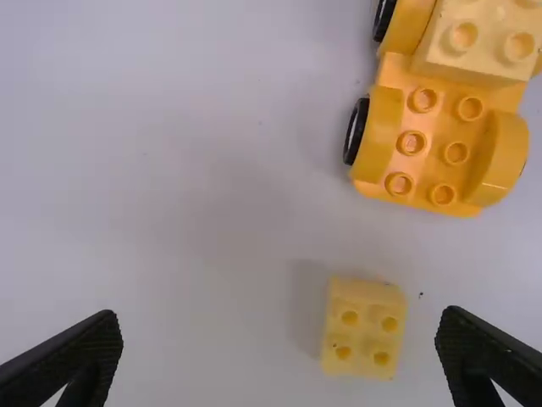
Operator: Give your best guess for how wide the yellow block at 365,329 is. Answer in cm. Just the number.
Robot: 3.2
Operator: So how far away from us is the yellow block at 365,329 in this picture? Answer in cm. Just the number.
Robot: 13.8
